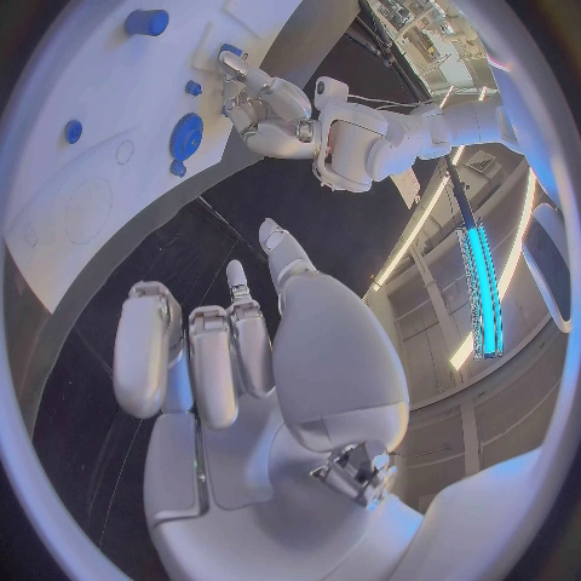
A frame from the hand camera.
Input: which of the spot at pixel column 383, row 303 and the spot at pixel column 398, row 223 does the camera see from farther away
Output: The spot at pixel column 383, row 303
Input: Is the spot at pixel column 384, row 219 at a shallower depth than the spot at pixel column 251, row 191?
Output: No
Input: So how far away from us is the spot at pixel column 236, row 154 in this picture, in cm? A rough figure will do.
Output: 41 cm
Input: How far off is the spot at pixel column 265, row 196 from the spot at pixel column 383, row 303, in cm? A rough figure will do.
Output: 252 cm
